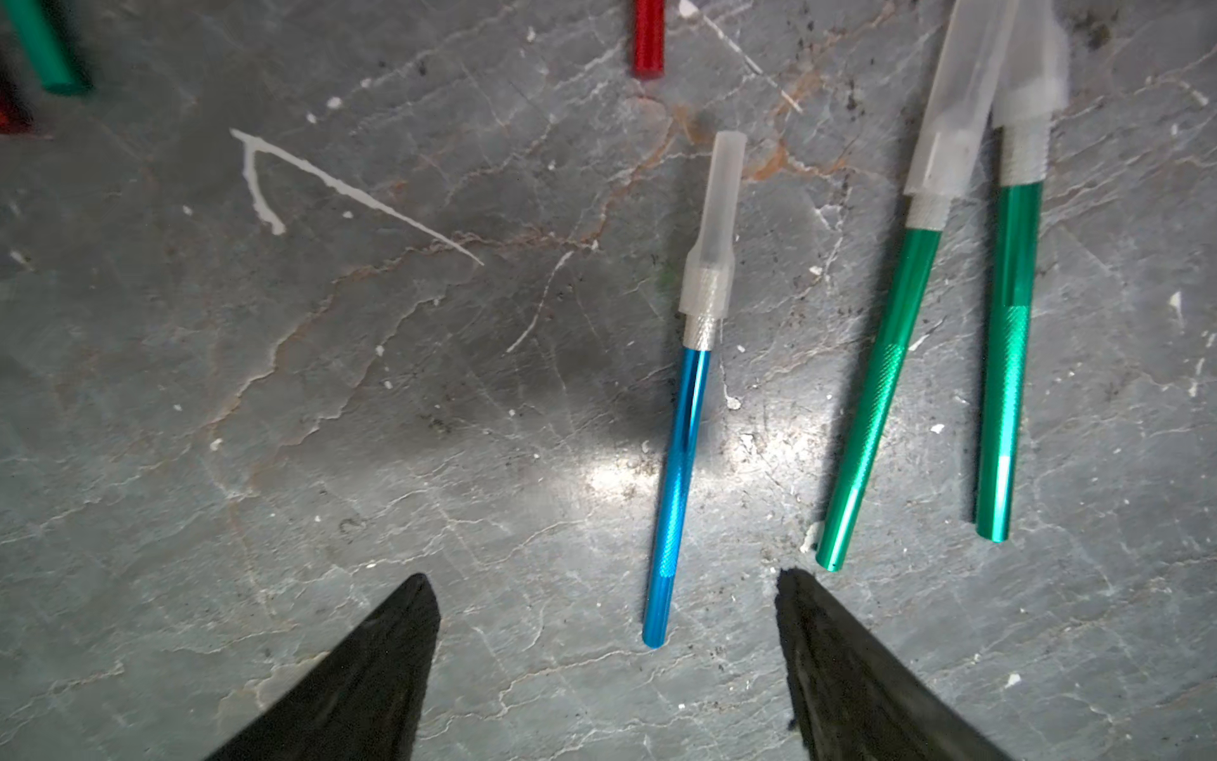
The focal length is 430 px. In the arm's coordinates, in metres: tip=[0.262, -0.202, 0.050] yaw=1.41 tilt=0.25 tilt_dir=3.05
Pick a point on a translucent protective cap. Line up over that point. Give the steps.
Translucent protective cap: at (970, 38)
Where the gripper would land: (610, 507)
Gap right in the picture ≈ 0.080 m
Gap up in the picture ≈ 0.115 m
Picture right, in the arm's axes = (cos(yaw), sin(yaw)) = (cos(1.41), sin(1.41)) = (0.160, 0.987)
Picture up, in the arm's axes = (-sin(yaw), cos(yaw)) = (-0.987, 0.160)
Move = gap right · picture right + gap up · picture up = 0.080 · (0.160, 0.987) + 0.115 · (-0.987, 0.160) = (-0.101, 0.097) m
New position = tip + move = (0.262, -0.202) + (-0.101, 0.097) = (0.161, -0.105) m
Length of the move = √((-0.101)² + 0.097²) = 0.140 m
Already lined up (within 0.02 m)? 0.140 ≥ 0.02, so no
